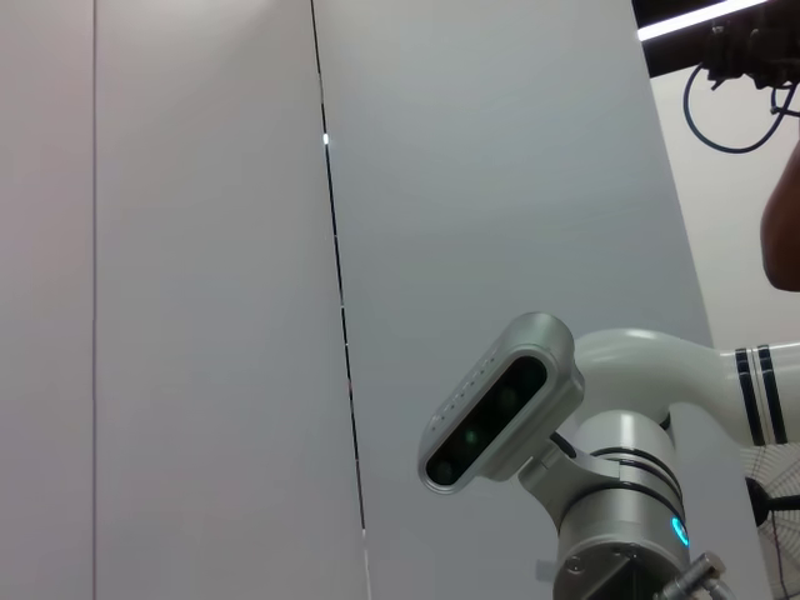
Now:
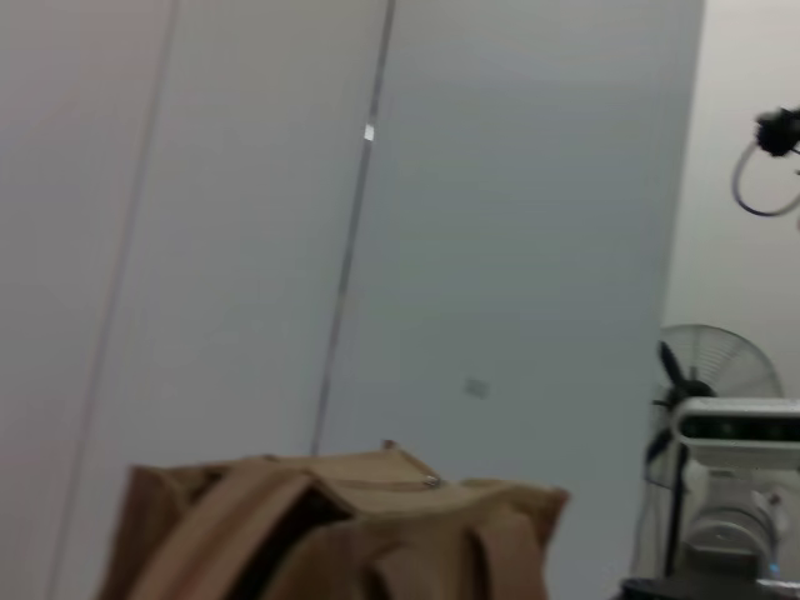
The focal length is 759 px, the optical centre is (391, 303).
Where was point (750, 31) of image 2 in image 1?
[671, 124]
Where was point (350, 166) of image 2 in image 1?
[332, 346]
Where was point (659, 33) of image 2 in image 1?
[624, 136]
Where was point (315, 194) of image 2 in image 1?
[302, 386]
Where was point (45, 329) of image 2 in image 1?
out of view
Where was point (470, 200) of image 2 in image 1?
[473, 351]
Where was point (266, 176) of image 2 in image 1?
[245, 382]
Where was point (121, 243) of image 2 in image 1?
[86, 514]
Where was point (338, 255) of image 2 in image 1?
[341, 448]
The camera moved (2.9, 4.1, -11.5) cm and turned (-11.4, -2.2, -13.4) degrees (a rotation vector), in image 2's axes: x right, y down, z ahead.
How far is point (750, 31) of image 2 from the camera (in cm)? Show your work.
Match in image 1: (671, 124)
Lens distortion: small
With the camera's turn undone = (671, 124) rotated by (11.4, 2.2, 13.4) degrees = (778, 33)
Parallax in x = 778 - 750 = 28 px
Pixels from centre = 778 - 391 = 387 px
Depth = (focal length * move right - pixels from centre * move ahead) / parallax = (759 * 2.9 - 387 * (-11.5)) / 28 = (2201.1 - (-4450.5)) / 28 = 6651.6 / 28 = 237.6 cm
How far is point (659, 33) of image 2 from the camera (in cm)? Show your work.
Match in image 1: (624, 136)
Lens distortion: small
With the camera's turn undone = (624, 136) rotated by (11.4, 2.2, 13.4) degrees = (725, 35)
Parallax in x = 725 - 659 = 66 px
Pixels from centre = 725 - 391 = 334 px
Depth = (focal length * move right - pixels from centre * move ahead) / parallax = (759 * 2.9 - 334 * (-11.5)) / 66 = (2201.1 - (-3841)) / 66 = 6042.1 / 66 = 91.5 cm
